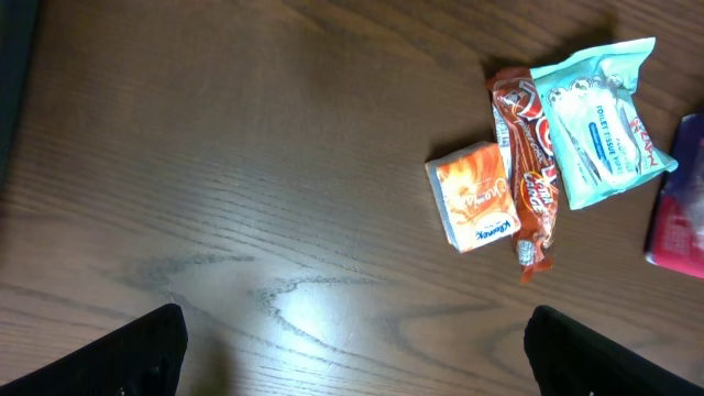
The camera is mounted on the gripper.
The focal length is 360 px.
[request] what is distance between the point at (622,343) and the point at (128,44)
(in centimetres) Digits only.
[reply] 49.7
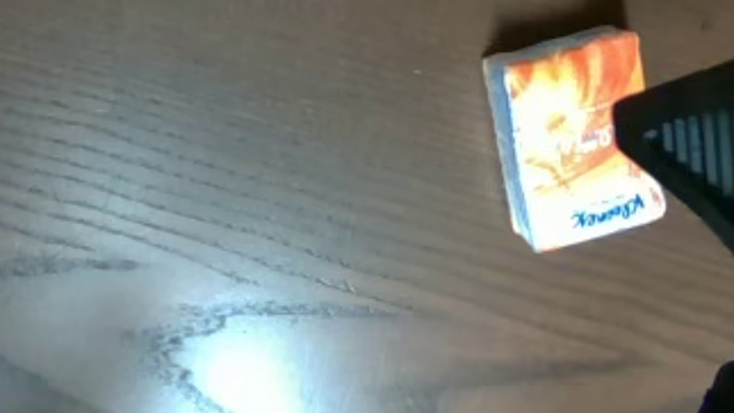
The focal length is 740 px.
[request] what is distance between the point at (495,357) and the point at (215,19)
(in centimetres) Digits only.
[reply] 18.1
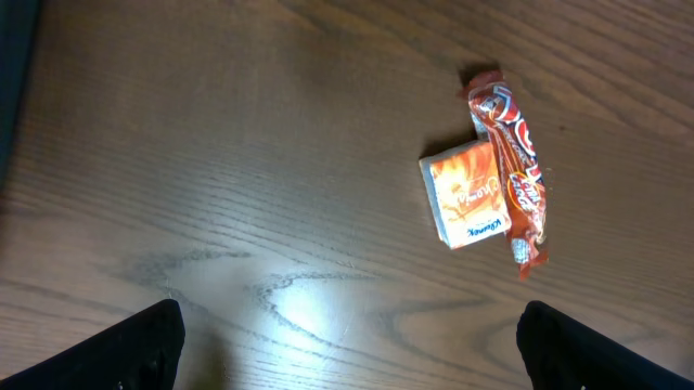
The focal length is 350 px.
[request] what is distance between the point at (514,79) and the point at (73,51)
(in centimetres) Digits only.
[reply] 32.4
